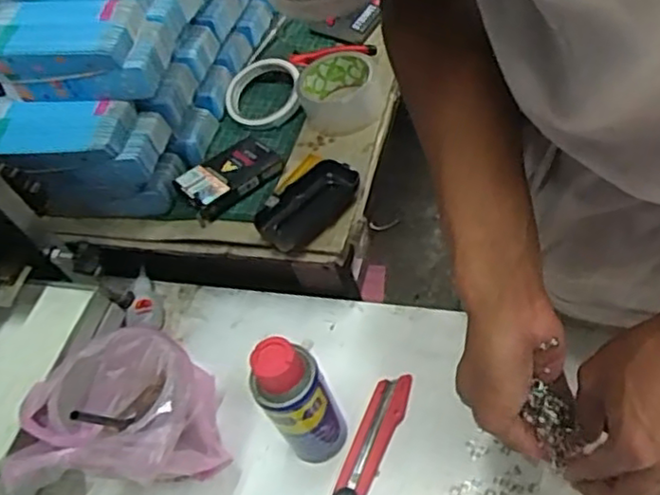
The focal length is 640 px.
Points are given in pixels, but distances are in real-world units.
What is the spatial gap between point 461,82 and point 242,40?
1.557 feet

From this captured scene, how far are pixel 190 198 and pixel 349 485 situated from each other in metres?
0.32

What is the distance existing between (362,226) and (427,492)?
256mm

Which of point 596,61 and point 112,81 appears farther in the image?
point 112,81

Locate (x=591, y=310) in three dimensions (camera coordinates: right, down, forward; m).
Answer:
(0.207, 0.050, 0.485)

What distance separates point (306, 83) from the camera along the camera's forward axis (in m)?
0.75

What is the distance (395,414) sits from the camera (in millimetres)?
627

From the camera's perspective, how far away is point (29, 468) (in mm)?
490

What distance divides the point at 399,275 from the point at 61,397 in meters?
1.04

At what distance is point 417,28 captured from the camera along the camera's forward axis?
1.340 feet

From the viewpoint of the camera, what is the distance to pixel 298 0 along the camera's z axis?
37.9cm

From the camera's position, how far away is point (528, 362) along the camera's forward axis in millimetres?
404

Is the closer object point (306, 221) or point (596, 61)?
point (596, 61)

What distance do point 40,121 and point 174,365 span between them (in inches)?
11.27

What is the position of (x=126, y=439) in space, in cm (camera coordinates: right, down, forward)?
(-13.5, 13.2, 51.1)

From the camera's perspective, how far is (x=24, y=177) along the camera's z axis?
0.62 metres

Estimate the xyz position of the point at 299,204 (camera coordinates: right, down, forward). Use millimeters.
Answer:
(-25, -46, 670)

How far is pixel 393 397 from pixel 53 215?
1.162 ft

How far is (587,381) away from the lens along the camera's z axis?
417mm

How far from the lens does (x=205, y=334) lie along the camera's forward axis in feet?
2.38
